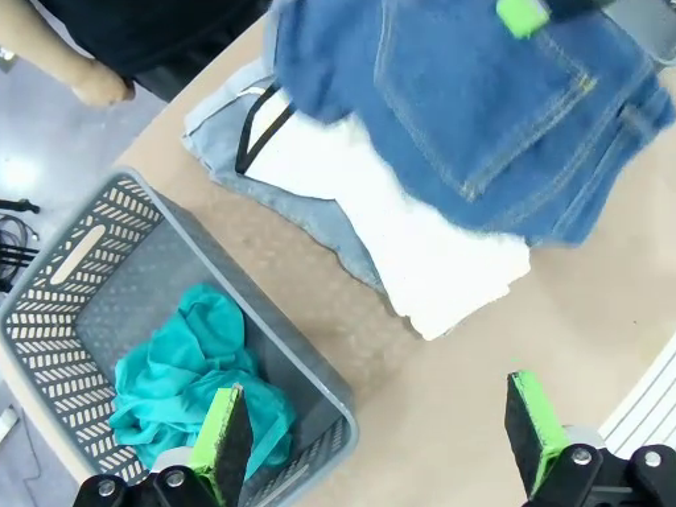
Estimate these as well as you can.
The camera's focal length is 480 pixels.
Which is the closer of the two, the spot at pixel (654, 502) or the spot at pixel (321, 409)?
spot at pixel (654, 502)
Any idea how far the spot at pixel (321, 409) is from the spot at pixel (573, 433)? [cm] No need to be exact. Leave out the unit.
39
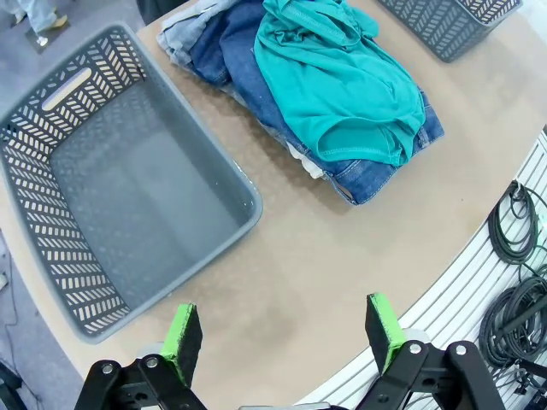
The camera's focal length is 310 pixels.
Which is the closer of the two, the spot at pixel (435, 196) or the spot at pixel (11, 281)?
spot at pixel (435, 196)
Any idea how far the spot at pixel (194, 343) is from the spot at pixel (182, 245)? [cm] No need to be exact. Leave out the unit.
26
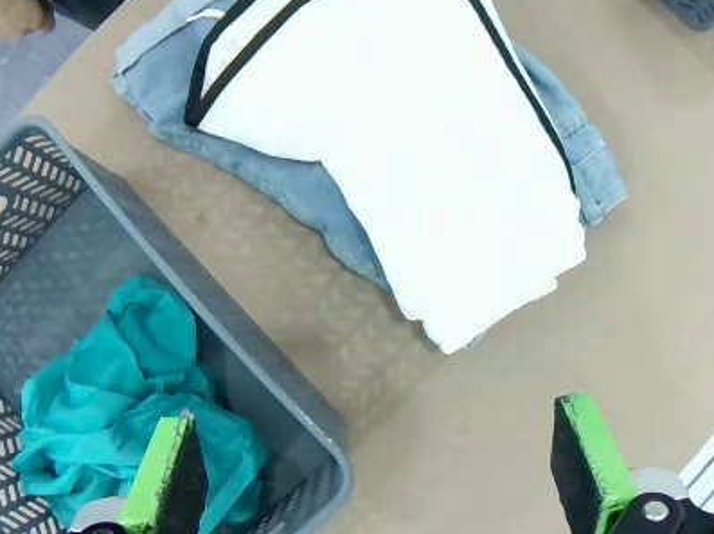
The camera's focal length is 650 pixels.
Which is the closer of the two, the spot at pixel (222, 462) or the spot at pixel (189, 76)?
spot at pixel (222, 462)
Any idea how far the spot at pixel (20, 180) is from the spot at pixel (416, 128)? [cm] No need to be exact. Leave out the unit.
28
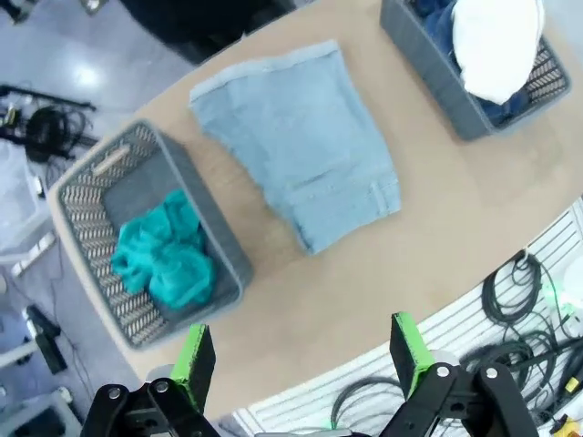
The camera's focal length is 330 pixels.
Any idea how far the spot at pixel (502, 255) is from the spot at pixel (501, 322)? [cm] No need to be exact. Leave out the unit.
24
